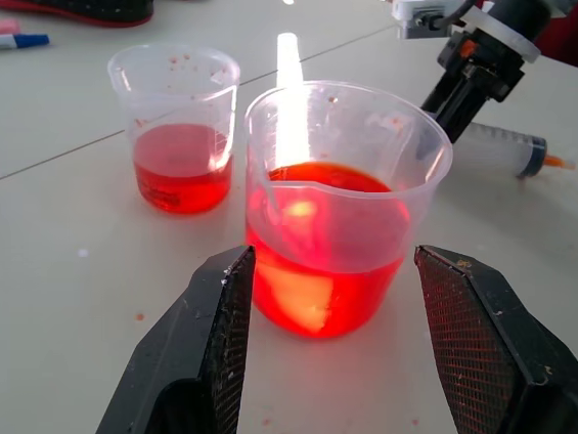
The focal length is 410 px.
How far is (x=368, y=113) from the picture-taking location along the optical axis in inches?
8.63

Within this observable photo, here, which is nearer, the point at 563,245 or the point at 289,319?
the point at 289,319

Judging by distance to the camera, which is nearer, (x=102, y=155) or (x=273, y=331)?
(x=273, y=331)

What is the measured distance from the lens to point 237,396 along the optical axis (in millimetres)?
78

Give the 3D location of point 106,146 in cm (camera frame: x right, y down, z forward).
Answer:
(-14.3, -5.5, 32.2)

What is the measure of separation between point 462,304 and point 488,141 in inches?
11.66

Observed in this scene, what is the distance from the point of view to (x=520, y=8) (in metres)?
0.280

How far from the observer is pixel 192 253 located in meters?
0.254

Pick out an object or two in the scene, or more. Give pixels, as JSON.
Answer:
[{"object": "beaker", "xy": [336, 206]}]

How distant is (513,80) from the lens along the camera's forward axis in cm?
29.7

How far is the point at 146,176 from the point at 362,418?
19.1 cm

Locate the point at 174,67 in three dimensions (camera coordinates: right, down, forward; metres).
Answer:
(-0.076, -0.099, 0.271)

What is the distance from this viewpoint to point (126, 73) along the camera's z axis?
0.807ft

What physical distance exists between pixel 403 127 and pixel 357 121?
26 millimetres

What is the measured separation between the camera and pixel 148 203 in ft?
0.921

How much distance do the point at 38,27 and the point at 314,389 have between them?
19.93 inches

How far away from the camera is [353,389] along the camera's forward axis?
199mm

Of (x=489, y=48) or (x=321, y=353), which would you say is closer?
(x=321, y=353)
